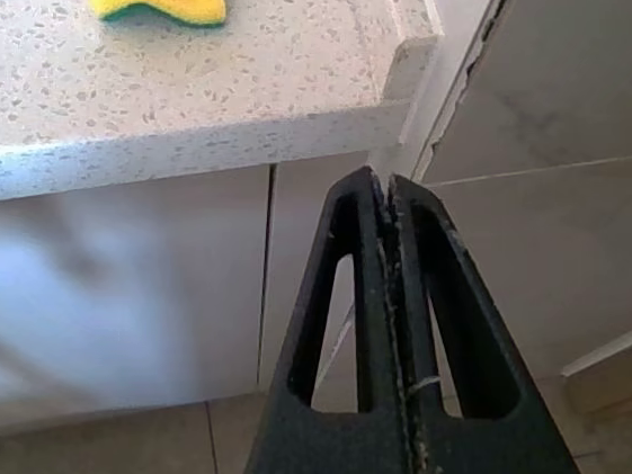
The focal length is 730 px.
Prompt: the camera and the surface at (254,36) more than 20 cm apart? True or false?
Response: true

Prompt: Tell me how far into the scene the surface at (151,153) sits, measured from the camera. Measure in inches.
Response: Somewhere near 12.4 in.

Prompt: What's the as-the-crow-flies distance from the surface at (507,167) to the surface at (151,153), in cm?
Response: ~18.2 cm

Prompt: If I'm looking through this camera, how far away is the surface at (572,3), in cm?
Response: The surface at (572,3) sits about 24.3 cm away.

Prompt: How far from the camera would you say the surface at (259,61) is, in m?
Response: Its depth is about 0.317 m.

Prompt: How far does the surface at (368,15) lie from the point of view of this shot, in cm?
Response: 31.1 cm or so.

